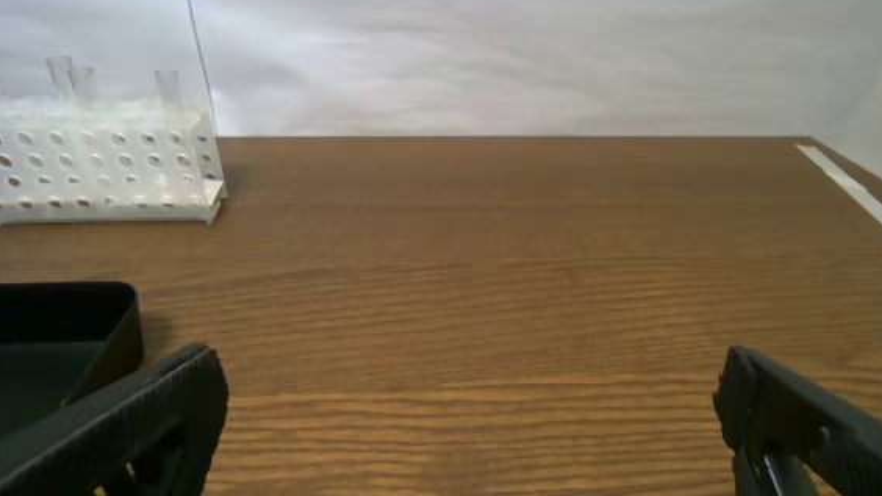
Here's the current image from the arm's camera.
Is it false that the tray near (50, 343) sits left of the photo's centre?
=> no
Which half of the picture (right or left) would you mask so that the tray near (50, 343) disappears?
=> left
